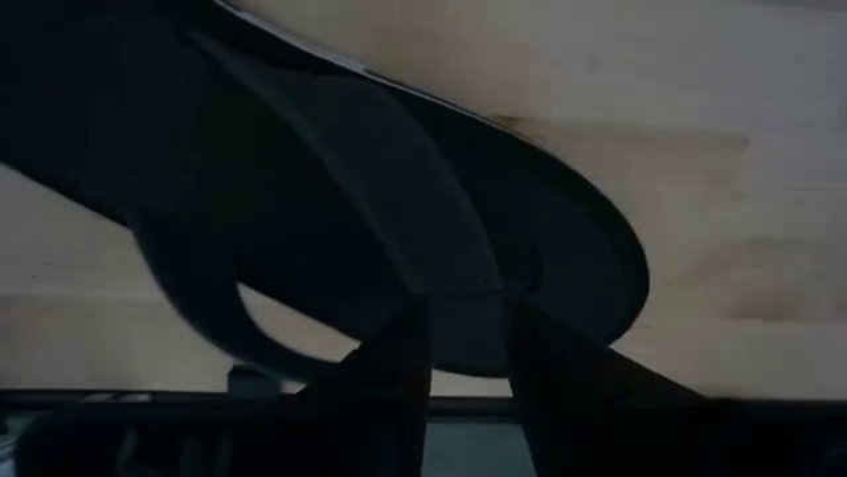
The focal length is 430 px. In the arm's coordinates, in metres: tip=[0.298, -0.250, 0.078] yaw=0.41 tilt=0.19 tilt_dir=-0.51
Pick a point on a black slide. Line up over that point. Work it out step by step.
Black slide: pixel (298, 180)
Going straight down, the gripper lands at: (427, 191)
Error right in the picture ≈ -0.052 m
Error up in the picture ≈ 0.010 m
Picture right, in the arm's axes = (cos(yaw), sin(yaw)) = (cos(0.41), sin(0.41)) = (0.917, 0.399)
Picture up, in the arm's axes = (-sin(yaw), cos(yaw)) = (-0.399, 0.917)
Move = error right × picture right + error up × picture up = -0.052 × (0.917, 0.399) + 0.010 × (-0.399, 0.917) = (-0.052, -0.012) m
Goal = tip + move = (0.298, -0.250) + (-0.052, -0.012) = (0.246, -0.262) m
Length of the move = √((-0.052)² + (-0.012)²) = 0.053 m
Lined up before the move (within 0.02 m)? 0.053 ≥ 0.02, so no
